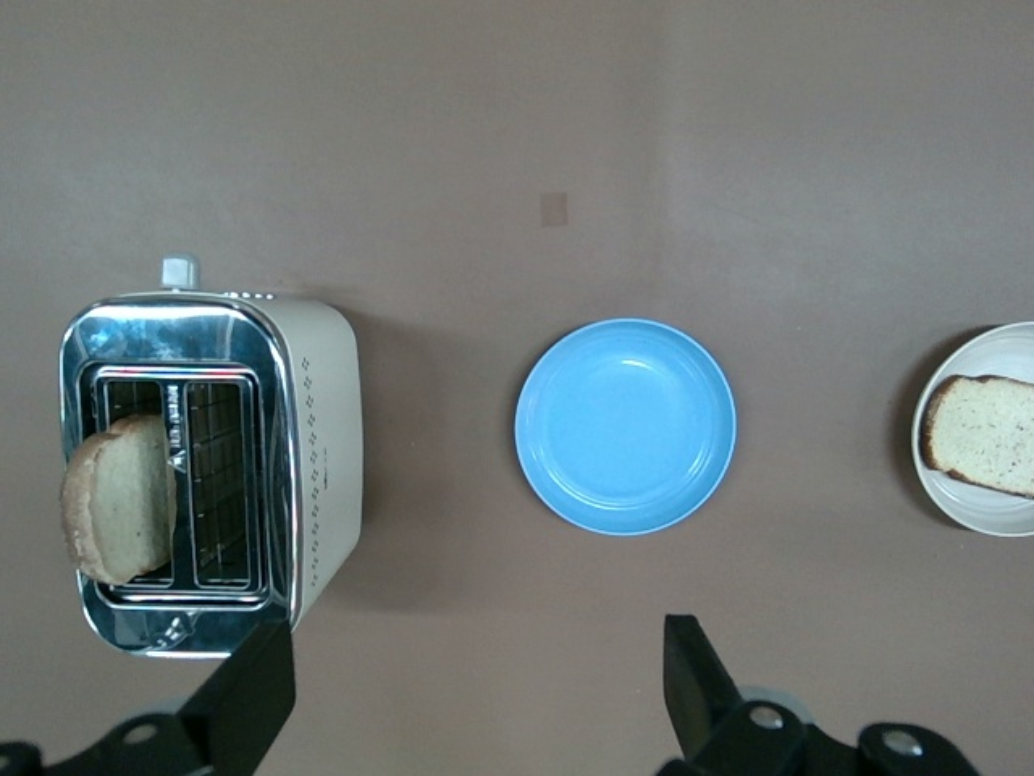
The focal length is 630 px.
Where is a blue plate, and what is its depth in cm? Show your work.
Pixel: (627, 427)
Edge pixels: (514, 427), (737, 427)
Apparent size = 737 - 514 = 223 px
Actual size ≈ 20.2 cm
Depth = focal length × actual size / apparent size = 630 × 20.2 / 223 = 57.1 cm
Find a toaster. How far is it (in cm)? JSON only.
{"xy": [307, 455], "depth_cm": 42.8}
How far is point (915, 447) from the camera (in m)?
0.568
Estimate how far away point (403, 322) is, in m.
0.575
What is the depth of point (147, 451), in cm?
41.2
